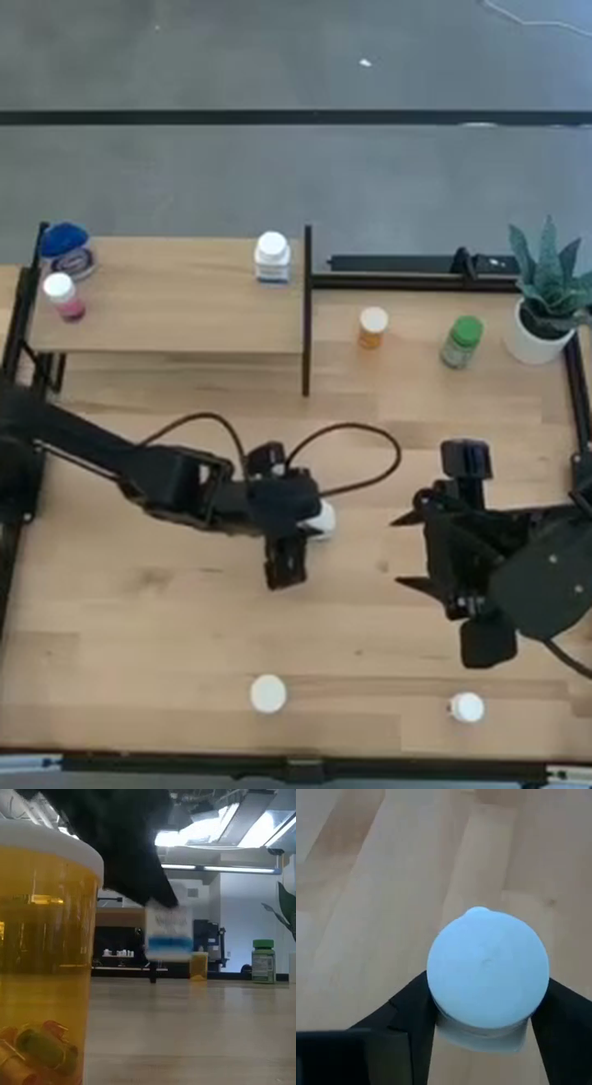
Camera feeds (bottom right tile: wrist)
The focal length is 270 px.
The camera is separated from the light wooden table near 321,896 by 0.24 m.
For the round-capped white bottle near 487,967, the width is 0.04 m.
